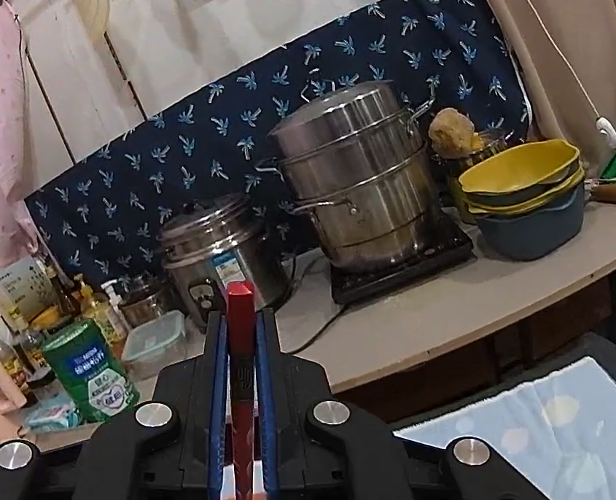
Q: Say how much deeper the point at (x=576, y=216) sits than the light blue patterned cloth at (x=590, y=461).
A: 0.336 metres
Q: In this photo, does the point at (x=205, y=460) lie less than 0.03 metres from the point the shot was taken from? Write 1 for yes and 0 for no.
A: 0
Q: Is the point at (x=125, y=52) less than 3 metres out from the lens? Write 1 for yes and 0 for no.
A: 1
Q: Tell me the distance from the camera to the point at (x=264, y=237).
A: 0.993 metres
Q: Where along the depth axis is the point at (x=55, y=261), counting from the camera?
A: 1.272 metres
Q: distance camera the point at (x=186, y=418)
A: 0.075 metres
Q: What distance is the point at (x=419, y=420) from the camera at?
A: 0.531 metres
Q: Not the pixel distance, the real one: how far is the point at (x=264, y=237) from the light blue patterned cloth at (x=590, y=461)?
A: 0.787 metres
